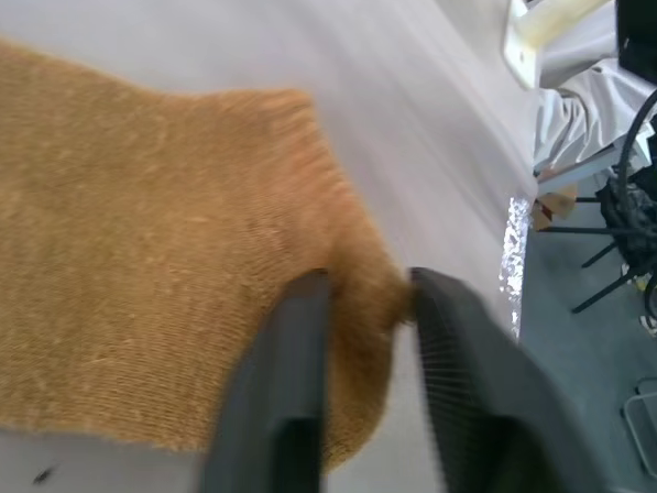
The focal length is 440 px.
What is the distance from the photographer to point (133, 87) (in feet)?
0.322

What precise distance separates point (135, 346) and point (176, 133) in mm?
50

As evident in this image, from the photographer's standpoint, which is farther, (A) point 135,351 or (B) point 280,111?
(B) point 280,111

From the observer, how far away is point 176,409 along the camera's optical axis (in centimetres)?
8.0

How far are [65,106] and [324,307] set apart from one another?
0.221 ft

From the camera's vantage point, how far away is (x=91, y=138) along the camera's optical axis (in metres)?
0.089

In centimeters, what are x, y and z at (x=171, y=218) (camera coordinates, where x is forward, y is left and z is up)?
(9.3, 3.4, 0.6)

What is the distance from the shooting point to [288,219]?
105 millimetres

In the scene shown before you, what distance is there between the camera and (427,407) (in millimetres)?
81

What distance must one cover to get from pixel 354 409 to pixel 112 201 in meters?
0.070

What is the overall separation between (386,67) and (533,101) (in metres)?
0.213

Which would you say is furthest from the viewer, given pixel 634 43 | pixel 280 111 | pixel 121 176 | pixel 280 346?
pixel 634 43

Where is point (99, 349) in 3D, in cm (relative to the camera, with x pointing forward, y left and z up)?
(7.6, 4.1, -1.8)

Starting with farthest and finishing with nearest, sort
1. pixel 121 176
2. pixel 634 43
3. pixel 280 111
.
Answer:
pixel 634 43 > pixel 280 111 > pixel 121 176

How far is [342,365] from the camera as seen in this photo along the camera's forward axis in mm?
101

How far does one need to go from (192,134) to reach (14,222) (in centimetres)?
4.3

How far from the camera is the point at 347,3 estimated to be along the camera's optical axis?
21.9cm

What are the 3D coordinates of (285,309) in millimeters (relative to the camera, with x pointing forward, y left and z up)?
(76, 7, -11)

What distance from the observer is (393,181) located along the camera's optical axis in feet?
0.608

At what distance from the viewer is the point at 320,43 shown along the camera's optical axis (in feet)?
0.619

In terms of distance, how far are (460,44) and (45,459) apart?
12.76 inches

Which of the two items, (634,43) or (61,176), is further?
(634,43)

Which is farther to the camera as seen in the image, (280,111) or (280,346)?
(280,111)
